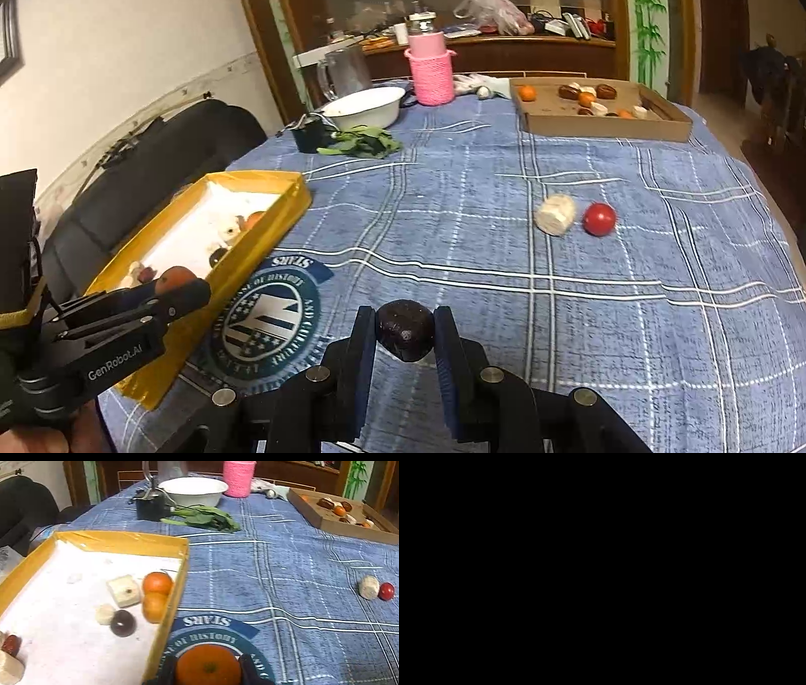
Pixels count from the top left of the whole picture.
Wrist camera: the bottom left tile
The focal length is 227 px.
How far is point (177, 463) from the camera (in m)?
0.482
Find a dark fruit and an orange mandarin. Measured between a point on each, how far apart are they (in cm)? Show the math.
Dark fruit: at (123, 623), depth ≈ 21.2 cm
Orange mandarin: at (208, 678), depth ≈ 9.8 cm
Offset in the image plane ≈ 8.5 cm
Depth offset = 21.2 − 9.8 = 11.4 cm
Total distance = √(offset in the image plane² + depth offset²) = √(8.5² + 11.4²) = 14.2 cm
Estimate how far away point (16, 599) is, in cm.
23.0
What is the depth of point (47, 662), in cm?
18.3
